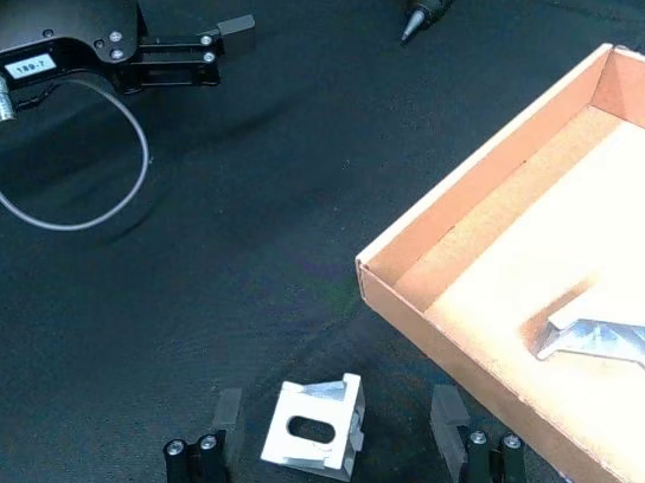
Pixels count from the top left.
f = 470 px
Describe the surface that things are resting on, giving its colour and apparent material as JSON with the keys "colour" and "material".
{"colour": "black", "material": "fabric"}
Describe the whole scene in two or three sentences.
A camera looks down on a dark, cloth-like surface, with a silvery metal part sitting between two gripper fingers at the bottom edge. An open cardboard box on the right holds another metal part. Black robotic hardware with a looping grey cable is at the upper left, and a dark pointed tip shows at the top.
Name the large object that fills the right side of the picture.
An open cardboard box
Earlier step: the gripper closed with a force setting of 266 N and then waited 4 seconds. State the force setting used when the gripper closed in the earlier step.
The gripper closed with a force setting of 266 N.
Which one's nearer, the spot at x=301, y=127 or the black table at x=221, y=257?
the black table at x=221, y=257
the spot at x=521, y=203 or the spot at x=338, y=107 nearer to camera
the spot at x=521, y=203
